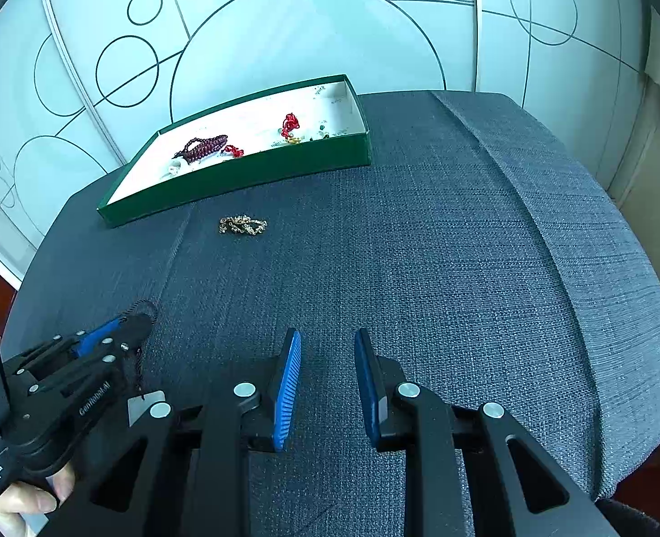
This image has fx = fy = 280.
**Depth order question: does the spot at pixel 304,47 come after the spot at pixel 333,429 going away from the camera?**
Yes.

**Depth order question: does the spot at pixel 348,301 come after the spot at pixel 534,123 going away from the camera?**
No.

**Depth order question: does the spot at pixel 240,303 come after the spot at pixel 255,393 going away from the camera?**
Yes.

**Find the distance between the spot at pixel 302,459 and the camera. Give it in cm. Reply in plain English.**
That's 11.9 centimetres.

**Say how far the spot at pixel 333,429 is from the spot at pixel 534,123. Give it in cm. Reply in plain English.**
Looks like 42.9 centimetres.

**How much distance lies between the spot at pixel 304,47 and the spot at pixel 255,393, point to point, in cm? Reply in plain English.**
It comes to 45.8 centimetres.

